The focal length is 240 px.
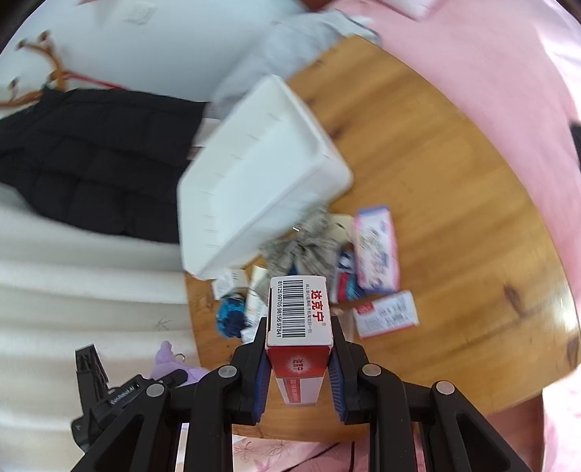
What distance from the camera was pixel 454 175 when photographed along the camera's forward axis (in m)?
0.222

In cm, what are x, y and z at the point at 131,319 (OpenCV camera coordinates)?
(-39.8, 19.4, 48.2)

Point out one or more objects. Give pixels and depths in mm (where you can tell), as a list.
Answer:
- black jacket (79, 156)
- plush (166, 364)
- white bin (257, 168): 430 mm
- table (455, 203): 217 mm

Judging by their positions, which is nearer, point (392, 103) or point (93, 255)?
point (392, 103)

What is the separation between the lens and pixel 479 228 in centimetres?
19.6

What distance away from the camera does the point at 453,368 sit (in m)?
0.181

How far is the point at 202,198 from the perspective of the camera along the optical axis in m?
0.491

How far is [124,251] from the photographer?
527 mm

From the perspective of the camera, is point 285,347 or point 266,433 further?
point 266,433

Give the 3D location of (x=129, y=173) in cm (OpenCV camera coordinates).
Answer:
(-43.5, -17.9, 53.8)

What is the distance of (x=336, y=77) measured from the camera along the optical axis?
361mm

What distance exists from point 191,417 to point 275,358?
0.156 ft

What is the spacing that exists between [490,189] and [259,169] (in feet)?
1.183

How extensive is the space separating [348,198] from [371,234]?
0.246 ft

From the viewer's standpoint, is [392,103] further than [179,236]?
No

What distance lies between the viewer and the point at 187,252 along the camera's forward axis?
405 millimetres

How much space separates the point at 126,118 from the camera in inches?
17.98

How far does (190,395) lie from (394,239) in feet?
0.824
